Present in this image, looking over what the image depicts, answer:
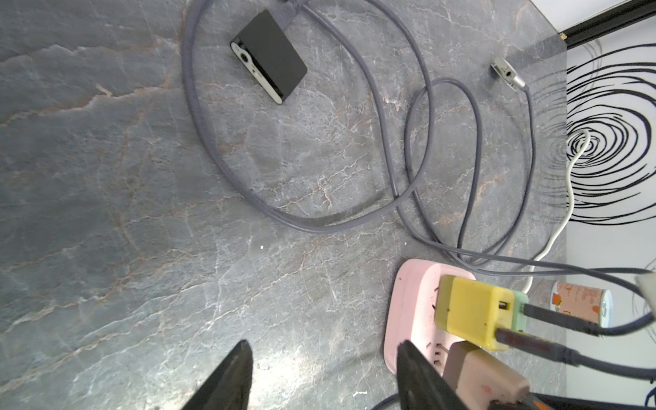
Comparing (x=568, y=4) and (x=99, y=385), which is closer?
(x=99, y=385)

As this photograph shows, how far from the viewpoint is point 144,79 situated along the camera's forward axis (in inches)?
4.94

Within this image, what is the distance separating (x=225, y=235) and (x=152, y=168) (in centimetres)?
4.9

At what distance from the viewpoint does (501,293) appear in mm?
179

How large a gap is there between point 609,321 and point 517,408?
1.500ft

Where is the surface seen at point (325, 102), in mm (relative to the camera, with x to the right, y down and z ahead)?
(-2, -71, 185)

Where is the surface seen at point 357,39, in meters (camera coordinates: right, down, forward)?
(0.023, -0.126, 0.203)

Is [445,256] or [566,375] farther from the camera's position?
[566,375]

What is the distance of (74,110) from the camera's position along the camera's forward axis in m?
0.111

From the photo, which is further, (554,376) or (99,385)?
(554,376)

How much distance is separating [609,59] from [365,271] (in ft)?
2.221

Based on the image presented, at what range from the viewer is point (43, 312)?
0.104m

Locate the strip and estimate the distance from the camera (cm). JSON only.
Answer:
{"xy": [407, 302], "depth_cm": 20.8}

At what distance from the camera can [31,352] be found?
0.335 feet

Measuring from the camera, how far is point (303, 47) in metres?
0.176

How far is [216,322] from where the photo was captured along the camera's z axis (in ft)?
0.466

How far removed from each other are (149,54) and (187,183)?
0.208 feet

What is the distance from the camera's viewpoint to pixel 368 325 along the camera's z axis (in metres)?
0.206
